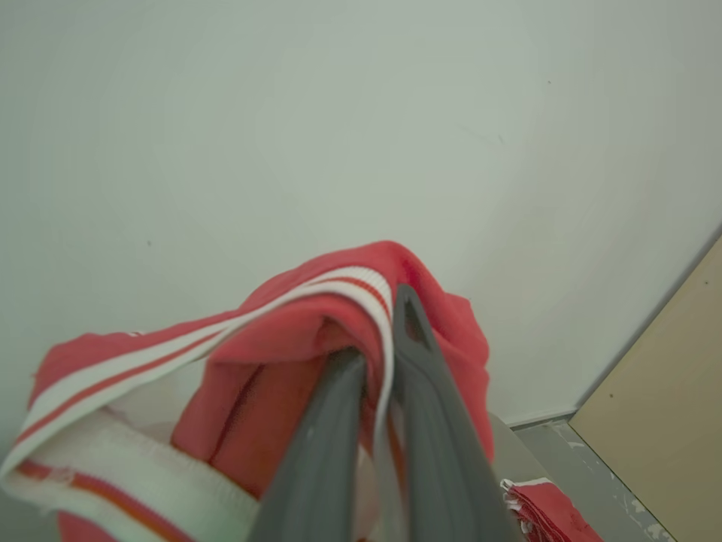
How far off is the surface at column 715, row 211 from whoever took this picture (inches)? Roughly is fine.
Estimated at 39 in.

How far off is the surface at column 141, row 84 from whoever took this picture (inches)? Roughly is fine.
Estimated at 15 in.

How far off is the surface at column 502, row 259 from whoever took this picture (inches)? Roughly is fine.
Estimated at 30 in.

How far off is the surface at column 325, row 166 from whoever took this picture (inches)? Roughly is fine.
Estimated at 20 in.

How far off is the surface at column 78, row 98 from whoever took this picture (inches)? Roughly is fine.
Estimated at 14 in.

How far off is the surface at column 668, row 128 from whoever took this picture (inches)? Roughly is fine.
Estimated at 31 in.

